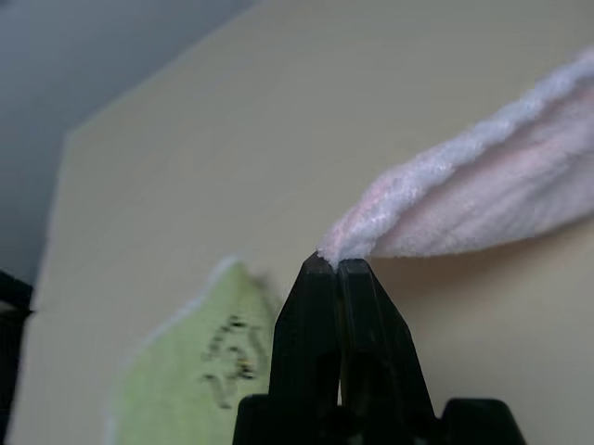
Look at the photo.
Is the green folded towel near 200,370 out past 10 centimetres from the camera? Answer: yes
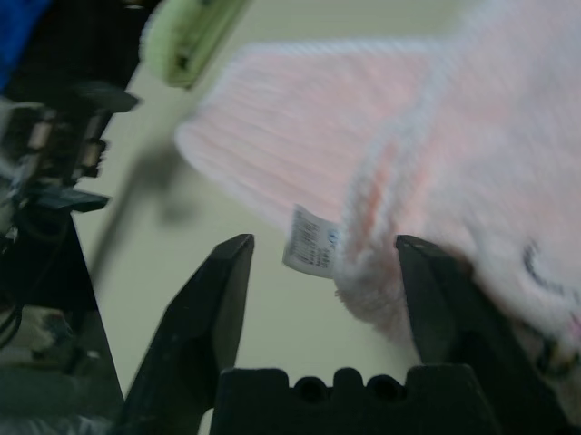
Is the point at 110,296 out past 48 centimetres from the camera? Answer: no
